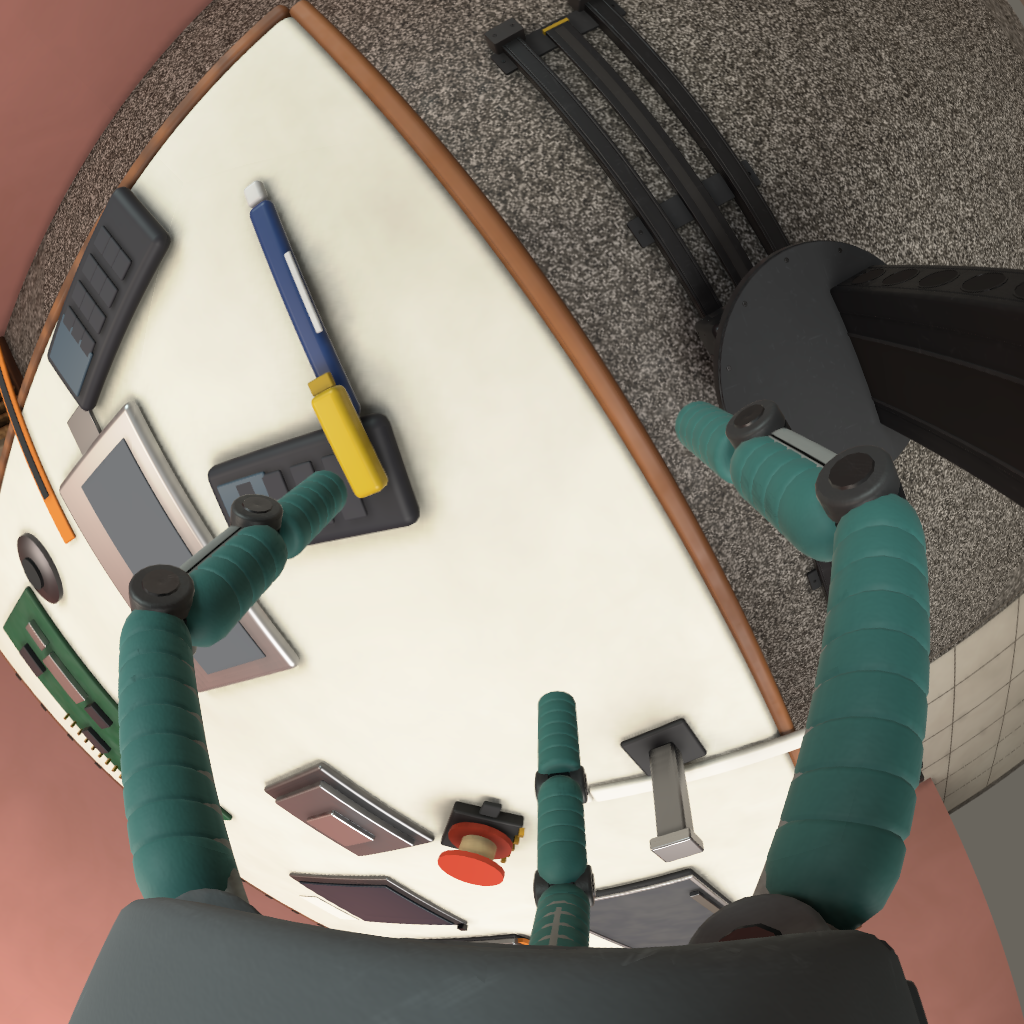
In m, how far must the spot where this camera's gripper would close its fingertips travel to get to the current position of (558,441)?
0.105

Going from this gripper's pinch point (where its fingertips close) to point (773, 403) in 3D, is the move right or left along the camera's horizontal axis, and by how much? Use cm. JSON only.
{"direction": "right", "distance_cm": 5.6}

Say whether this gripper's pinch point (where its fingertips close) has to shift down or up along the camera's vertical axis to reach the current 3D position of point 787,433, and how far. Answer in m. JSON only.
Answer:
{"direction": "up", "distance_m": 0.032}

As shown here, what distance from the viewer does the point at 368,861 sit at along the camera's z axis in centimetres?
51.7

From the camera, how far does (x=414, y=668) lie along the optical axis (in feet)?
1.107

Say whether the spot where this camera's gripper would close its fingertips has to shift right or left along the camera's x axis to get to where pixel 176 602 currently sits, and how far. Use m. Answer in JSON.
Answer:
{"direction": "left", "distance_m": 0.071}

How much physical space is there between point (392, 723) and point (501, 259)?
0.349m

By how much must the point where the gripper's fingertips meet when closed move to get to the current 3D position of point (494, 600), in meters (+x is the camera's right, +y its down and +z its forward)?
(-0.016, 0.041, 0.137)

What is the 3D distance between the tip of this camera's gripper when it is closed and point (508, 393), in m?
0.112

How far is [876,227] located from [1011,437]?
702 mm

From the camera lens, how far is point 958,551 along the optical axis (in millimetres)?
992

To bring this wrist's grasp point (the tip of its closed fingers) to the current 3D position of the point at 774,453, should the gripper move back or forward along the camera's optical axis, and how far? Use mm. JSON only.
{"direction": "back", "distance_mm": 78}

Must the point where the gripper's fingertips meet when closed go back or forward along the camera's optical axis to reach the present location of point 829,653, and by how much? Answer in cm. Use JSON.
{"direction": "back", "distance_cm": 11.6}

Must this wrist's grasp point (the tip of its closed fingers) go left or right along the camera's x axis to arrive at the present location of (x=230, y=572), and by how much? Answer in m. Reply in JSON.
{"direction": "left", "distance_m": 0.067}

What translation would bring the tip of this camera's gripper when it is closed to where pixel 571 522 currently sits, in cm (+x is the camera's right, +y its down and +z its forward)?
(2.9, -0.9, 10.8)

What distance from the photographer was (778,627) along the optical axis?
1154mm

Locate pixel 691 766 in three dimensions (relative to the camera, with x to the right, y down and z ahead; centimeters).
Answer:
(15.1, 21.4, 35.2)

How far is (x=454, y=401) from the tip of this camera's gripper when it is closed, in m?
0.119

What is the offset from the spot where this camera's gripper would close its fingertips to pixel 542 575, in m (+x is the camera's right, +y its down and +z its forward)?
(0.014, 0.024, 0.125)

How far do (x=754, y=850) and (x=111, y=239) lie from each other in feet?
2.709
